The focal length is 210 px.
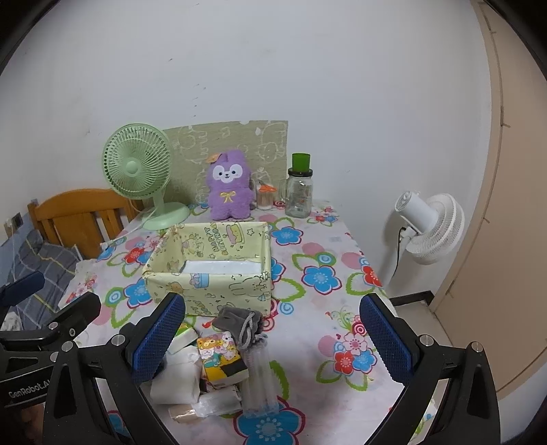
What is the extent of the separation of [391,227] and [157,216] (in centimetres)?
92.8

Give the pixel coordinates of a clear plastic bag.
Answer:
[259,380]

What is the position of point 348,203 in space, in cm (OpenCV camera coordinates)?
(29.2, -11.7, 76.6)

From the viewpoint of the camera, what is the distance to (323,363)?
0.253 metres

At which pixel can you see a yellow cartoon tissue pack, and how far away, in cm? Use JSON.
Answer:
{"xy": [220, 356], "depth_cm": 23.0}

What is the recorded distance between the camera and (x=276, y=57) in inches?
19.35

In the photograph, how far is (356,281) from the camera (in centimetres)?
39.7

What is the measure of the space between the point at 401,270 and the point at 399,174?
22.12 inches

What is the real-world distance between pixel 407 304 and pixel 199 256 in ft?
4.493

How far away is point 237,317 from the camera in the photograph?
0.254 meters

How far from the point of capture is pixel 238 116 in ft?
1.947

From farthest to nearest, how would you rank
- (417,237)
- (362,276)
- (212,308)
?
(417,237) > (362,276) > (212,308)

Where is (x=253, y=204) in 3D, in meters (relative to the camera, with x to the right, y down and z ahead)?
(-0.063, -0.100, 0.701)

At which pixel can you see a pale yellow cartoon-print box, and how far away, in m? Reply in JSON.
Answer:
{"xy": [212, 291], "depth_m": 0.283}

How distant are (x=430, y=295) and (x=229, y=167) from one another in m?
1.462

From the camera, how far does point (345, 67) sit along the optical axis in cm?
50.6

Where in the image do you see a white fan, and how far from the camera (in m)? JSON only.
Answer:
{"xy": [430, 229], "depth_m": 0.592}

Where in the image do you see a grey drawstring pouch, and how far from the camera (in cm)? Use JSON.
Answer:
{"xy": [239, 320], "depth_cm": 25.3}

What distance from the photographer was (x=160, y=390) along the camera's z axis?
0.185m

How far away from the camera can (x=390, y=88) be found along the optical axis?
535mm

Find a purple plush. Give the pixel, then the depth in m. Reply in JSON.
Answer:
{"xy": [229, 186], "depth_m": 0.595}

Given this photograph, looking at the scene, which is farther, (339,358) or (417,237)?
(417,237)

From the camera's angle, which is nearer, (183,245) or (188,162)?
(183,245)
